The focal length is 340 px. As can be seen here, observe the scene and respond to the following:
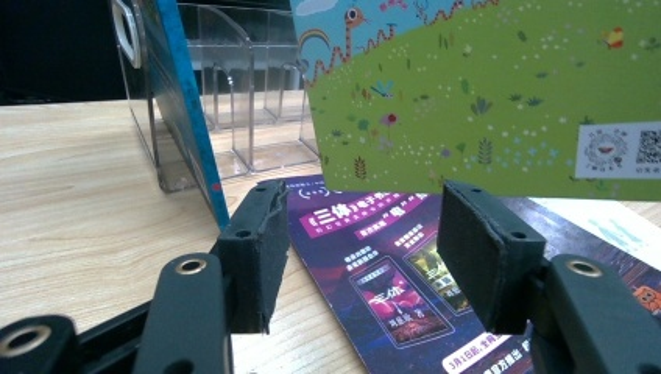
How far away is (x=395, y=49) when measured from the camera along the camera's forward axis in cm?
20.7

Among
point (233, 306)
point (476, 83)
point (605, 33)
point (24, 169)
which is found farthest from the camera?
point (24, 169)

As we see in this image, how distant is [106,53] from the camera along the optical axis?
1.361m

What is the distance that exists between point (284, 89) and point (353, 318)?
29.0 cm

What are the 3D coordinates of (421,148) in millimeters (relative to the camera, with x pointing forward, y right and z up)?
(219, 58, 25)

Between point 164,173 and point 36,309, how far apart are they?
12.4cm

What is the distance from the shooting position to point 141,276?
0.216m

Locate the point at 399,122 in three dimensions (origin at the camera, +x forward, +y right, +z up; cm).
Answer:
(22.1, 4.4, 4.3)

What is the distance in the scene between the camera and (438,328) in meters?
0.215

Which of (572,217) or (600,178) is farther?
(572,217)

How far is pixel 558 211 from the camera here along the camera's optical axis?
0.959ft

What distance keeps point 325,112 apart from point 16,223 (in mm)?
230

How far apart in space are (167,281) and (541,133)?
0.632 ft

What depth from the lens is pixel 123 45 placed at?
0.285 m

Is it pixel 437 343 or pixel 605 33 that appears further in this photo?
pixel 437 343

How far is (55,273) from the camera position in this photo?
20.8 centimetres

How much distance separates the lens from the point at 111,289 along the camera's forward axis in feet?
0.676

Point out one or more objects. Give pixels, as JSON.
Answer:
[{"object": "clear acrylic file rack", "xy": [234, 100]}]
